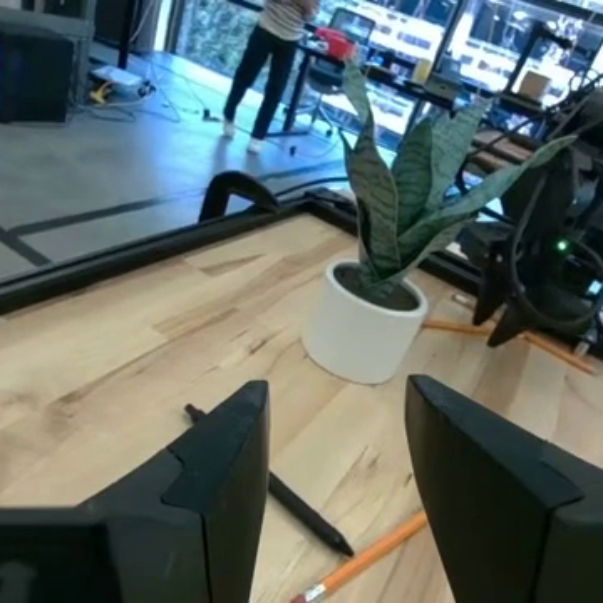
Input: How deep is the black pen relative to the fingertips, in the gripper's pointing direction? Measure in inches.
Output: 7.1 in
Input: Would lining up on the potted plant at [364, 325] mean heading right?
Output: yes
Input: If the gripper were to line up with the orange pencil at [386, 545], would it shift left or right?
Output: right
Input: For alignment with the black pen, how much vertical motion in the tool frame does the gripper need? Measure in inches.
Output: down 6.8 in
Input: How much does the wrist need to advance for the fingertips to be even with the orange pencil at [386, 545]? Measure in inches.
Output: 6.5 in
